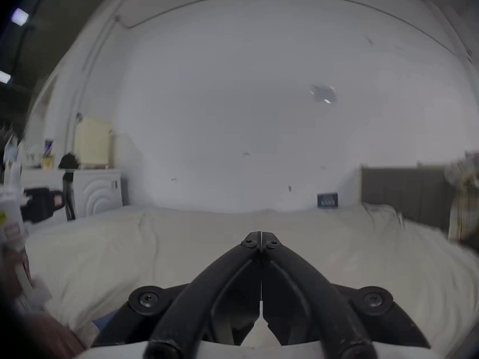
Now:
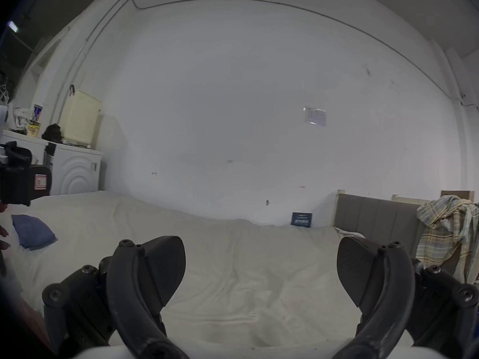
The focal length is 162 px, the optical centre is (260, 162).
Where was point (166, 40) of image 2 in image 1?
[159, 51]
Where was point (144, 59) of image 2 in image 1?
[143, 74]
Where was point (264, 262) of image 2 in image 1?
hidden
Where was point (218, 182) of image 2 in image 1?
[237, 176]
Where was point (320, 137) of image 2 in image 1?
[332, 113]
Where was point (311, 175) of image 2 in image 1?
[330, 154]
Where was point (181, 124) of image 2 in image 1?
[191, 126]
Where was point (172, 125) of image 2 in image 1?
[182, 130]
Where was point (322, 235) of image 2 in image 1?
[350, 215]
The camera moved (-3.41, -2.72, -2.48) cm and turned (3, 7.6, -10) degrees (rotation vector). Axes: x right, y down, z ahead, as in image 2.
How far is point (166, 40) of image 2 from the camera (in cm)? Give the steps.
Match in image 1: (159, 51)
Lens distortion: too large to triangulate
Depth by eye ≈ 131.3 cm
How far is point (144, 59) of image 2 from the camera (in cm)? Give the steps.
Match in image 1: (143, 74)
Lens distortion: too large to triangulate
Depth by eye ≈ 126.9 cm
